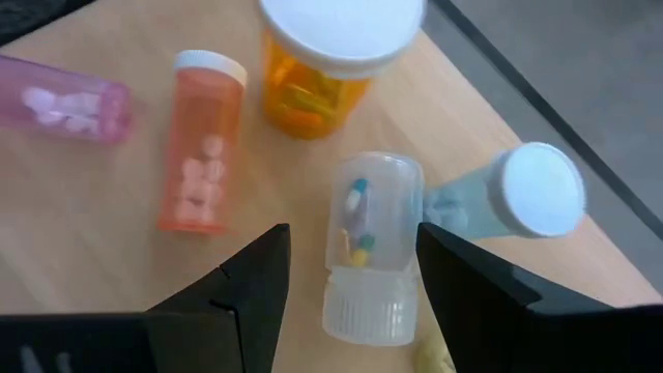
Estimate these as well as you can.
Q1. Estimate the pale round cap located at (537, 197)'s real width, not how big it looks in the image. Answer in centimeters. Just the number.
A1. 2.7

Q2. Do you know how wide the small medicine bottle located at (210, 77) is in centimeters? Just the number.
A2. 2.3

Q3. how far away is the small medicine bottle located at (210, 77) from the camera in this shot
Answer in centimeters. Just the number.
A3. 11.8

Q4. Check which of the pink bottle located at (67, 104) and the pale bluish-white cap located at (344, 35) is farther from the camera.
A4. pink bottle

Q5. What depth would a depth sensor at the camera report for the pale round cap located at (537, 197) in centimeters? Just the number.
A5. 9.0

